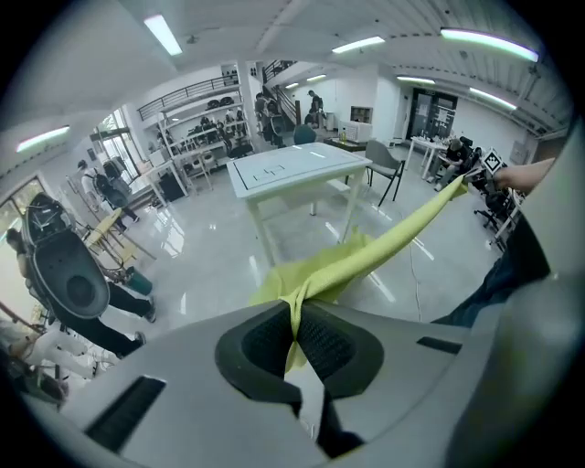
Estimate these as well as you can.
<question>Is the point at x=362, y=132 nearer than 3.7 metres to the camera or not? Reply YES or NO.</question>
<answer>YES</answer>
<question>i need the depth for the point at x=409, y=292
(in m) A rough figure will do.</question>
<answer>1.0 metres</answer>
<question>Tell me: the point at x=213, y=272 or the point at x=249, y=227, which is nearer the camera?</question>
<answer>the point at x=213, y=272</answer>
